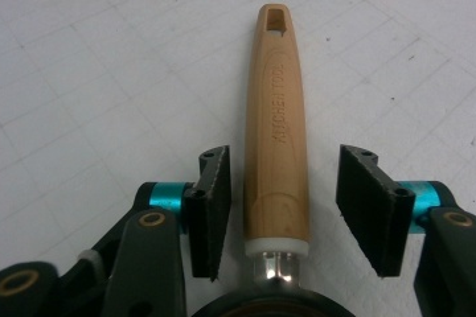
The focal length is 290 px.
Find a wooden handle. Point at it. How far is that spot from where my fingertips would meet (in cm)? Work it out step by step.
Where the fingertips would meet: pixel (277, 174), depth ≈ 11.2 cm
Wooden handle: pixel (275, 186), depth ≈ 9.6 cm
Ahead = object depth − fingertip depth = 9.6 − 11.2 = -1.6 cm
Right of the fingertips ≈ -0.2 cm
Down from the fingertips ≈ 0.3 cm
Straight-line distance = √(ahead² + right² + down²) = √((-1.6)² + (-0.2)² + 0.3²) = 1.6 cm
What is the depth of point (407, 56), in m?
0.15
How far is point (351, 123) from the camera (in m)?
0.13
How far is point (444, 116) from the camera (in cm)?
13.4
